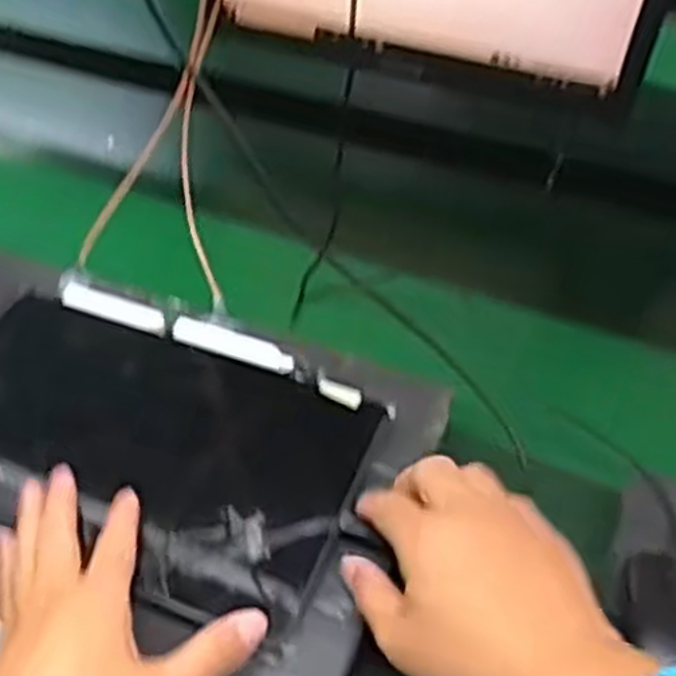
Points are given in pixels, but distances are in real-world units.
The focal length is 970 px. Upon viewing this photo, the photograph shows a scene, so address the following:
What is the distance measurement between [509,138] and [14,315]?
17.38 inches

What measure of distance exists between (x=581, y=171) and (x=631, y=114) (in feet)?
0.183

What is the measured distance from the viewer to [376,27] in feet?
2.636

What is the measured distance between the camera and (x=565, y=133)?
81.8cm

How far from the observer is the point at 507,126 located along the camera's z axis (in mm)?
828

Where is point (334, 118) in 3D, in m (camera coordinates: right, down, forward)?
(-0.005, -0.194, 0.864)

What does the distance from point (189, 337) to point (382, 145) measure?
342mm

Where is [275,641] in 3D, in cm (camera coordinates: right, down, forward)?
(-3.1, 14.7, 46.6)

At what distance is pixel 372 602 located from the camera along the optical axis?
18.20 inches

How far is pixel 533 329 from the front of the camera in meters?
0.678

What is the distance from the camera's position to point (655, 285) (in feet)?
2.728

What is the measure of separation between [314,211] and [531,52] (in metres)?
0.231

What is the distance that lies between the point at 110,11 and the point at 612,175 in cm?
86.3

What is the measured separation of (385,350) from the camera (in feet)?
2.153

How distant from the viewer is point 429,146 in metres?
0.856

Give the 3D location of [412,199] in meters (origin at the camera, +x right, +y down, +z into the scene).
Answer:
(0.062, -0.122, 0.874)

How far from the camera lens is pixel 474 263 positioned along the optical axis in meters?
0.872

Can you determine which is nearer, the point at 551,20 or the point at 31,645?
the point at 31,645

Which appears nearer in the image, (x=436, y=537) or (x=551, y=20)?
(x=436, y=537)

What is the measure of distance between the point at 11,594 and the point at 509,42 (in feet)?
1.850

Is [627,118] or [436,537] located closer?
[436,537]
